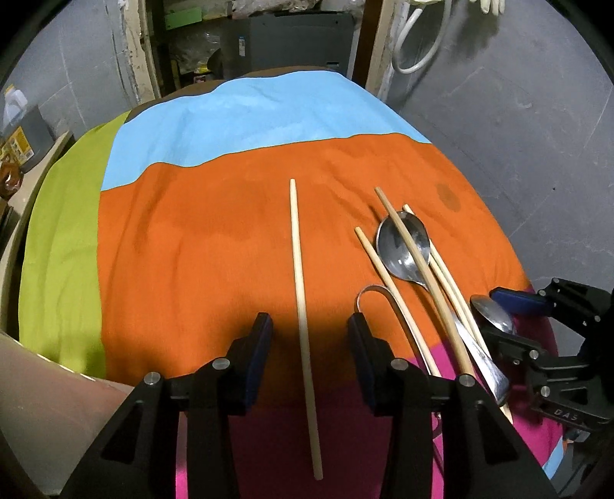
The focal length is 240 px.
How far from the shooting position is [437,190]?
0.604ft

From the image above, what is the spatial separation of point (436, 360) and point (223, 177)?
0.194m

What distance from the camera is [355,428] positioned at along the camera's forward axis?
3.80 inches

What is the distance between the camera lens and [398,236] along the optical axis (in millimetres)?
139

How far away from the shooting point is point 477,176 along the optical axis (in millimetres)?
562

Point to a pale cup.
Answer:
(46, 403)

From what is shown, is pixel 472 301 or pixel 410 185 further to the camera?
pixel 410 185

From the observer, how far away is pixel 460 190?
190mm

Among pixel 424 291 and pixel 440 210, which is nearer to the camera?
pixel 424 291

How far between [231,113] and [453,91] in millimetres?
702

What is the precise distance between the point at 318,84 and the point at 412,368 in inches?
12.83

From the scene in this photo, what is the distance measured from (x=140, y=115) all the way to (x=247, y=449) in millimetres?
361

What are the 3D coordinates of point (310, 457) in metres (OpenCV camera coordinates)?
(0.001, 0.100, 0.087)

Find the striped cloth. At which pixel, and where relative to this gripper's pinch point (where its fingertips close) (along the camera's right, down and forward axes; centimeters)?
[215, 238], offset (-5.8, -4.8, 1.0)

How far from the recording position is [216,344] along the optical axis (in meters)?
0.112

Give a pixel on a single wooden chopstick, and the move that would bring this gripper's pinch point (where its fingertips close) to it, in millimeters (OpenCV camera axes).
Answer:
(301, 292), offset (-3, -16, 0)

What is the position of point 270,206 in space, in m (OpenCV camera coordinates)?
(-0.026, -0.036, 0.157)

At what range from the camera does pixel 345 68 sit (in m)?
0.855

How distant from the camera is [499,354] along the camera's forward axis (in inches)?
4.28

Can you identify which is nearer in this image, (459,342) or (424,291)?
(459,342)
